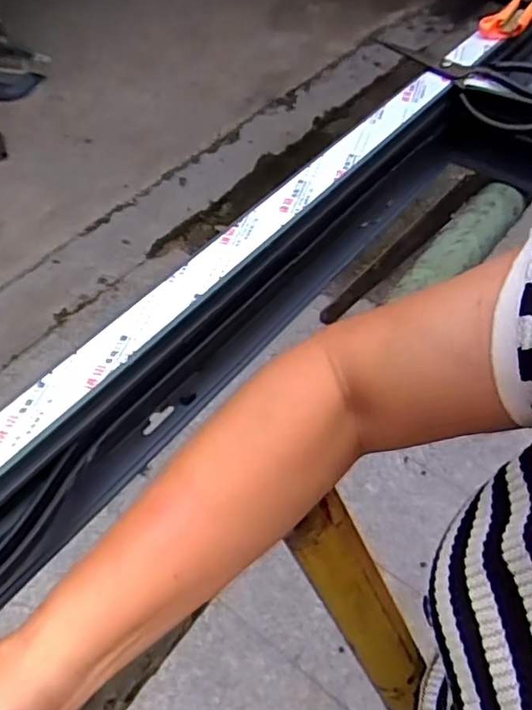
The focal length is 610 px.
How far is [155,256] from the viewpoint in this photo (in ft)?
7.153

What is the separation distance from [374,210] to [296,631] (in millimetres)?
1121

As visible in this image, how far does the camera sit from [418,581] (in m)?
1.531

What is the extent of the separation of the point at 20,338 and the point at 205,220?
2.657ft

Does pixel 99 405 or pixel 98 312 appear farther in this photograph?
pixel 98 312

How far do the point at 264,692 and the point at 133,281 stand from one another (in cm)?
128.1

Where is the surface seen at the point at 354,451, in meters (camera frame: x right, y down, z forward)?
(0.054, 0.059, 0.376)

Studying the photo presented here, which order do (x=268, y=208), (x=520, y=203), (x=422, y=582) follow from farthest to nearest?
1. (x=422, y=582)
2. (x=520, y=203)
3. (x=268, y=208)

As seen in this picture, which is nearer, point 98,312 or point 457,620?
point 457,620

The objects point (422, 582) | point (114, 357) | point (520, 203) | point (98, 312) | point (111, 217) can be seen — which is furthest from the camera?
point (111, 217)

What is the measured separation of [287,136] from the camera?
9.166 ft

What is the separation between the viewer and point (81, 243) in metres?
2.119

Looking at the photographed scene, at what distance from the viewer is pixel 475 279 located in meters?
0.324

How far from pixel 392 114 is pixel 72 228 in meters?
1.906

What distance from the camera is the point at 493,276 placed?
1.026 feet

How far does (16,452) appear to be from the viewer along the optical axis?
14.11 inches

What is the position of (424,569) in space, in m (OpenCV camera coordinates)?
(0.392, 0.526, 1.522)

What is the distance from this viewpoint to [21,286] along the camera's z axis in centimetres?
200.5

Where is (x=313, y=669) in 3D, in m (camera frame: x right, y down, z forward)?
(0.103, 0.680, 1.354)

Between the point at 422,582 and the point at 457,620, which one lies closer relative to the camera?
the point at 457,620

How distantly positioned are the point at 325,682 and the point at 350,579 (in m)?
0.990

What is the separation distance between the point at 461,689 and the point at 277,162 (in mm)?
2568

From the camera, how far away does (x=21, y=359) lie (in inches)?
74.75
